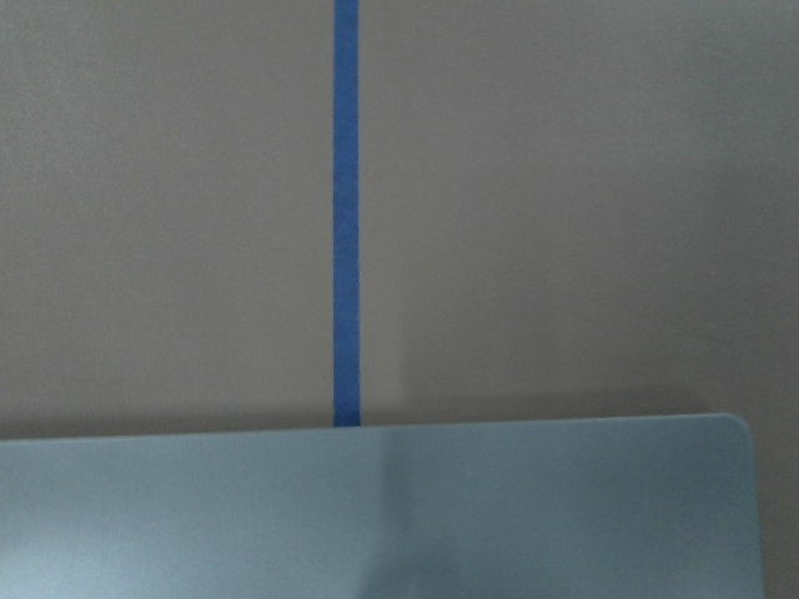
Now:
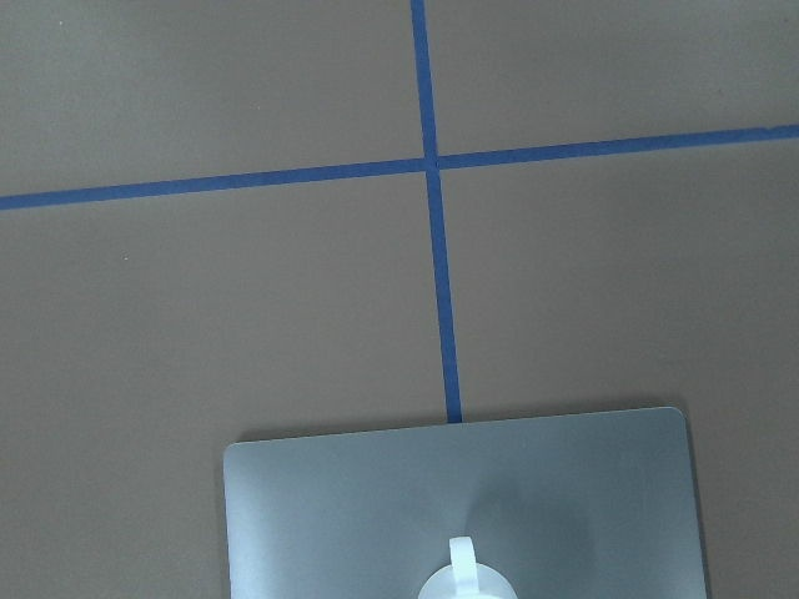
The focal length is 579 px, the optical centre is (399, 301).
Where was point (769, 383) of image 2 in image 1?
out of view
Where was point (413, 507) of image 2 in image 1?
[254, 583]
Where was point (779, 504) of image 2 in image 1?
out of view
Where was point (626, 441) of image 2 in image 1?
[650, 472]
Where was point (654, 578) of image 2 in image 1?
out of view
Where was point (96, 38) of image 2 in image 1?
out of view
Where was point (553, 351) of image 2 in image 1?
[529, 308]
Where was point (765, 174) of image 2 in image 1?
out of view
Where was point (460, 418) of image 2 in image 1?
[356, 419]
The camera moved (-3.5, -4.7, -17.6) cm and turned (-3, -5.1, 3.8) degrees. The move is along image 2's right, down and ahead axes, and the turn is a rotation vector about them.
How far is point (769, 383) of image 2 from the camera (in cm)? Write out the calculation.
Same point in image 1: out of view, so can't triangulate
Depth by eye ≈ 38.8 cm
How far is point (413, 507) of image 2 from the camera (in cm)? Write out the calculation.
Same point in image 1: (254, 583)
Lens distortion: small
Corrected for the turn = (254, 583) rotated by (3, 5.1, -3.8) degrees = (328, 549)
Parallax in x = 328 - 413 = -85 px
Pixels from centre = 328 - 399 = -71 px
Depth = (focal length · move right - pixels from centre · move ahead) / parallax = (579 · (-3.5) - (-71) · (-17.6)) / (-85) = (-2026.5 - 1249.6) / (-85) = -3276.1 / (-85) = 38.5 cm
